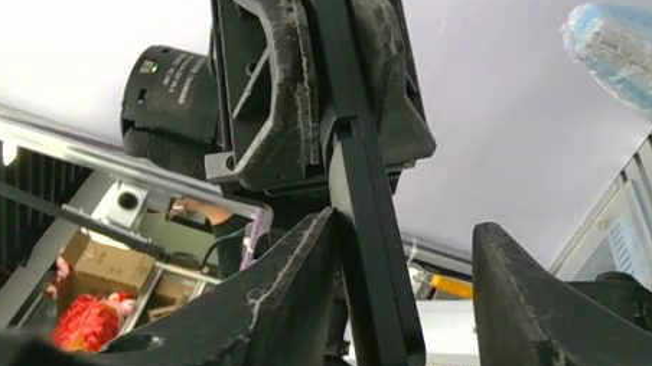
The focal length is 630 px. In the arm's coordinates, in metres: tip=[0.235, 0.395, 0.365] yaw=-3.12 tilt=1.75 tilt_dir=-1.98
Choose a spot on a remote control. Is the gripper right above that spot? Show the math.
Remote control: at (357, 170)
Spot straight below the gripper: right of the image
Offset right in the image ≈ 0.013 m (measured in the arm's xy plane; from this camera angle, the point appears left of the landing spot)
Offset up in the image ≈ -0.007 m
Image right, in the arm's axes = (cos(yaw), sin(yaw)) = (cos(-3.12), sin(-3.12)) = (-1.000, -0.022)
Image up, in the arm's axes = (-sin(yaw), cos(yaw)) = (0.022, -1.000)
Move = offset right × image right + offset up × image up = 0.013 × (-1.000, -0.022) + (-0.007) × (0.022, -1.000) = (-0.013, 0.007) m
Target = tip + move = (0.235, 0.395) + (-0.013, 0.007) = (0.222, 0.402) m
Distance to move = √((-0.013)² + 0.007²) = 0.015 m
Lined up (within 0.02 m)? 0.015 < 0.02, so yes
